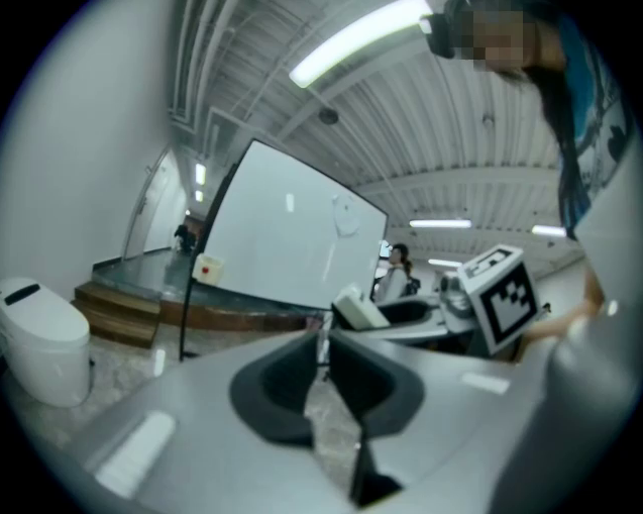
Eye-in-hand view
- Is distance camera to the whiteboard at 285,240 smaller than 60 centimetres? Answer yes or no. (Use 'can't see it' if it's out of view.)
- no
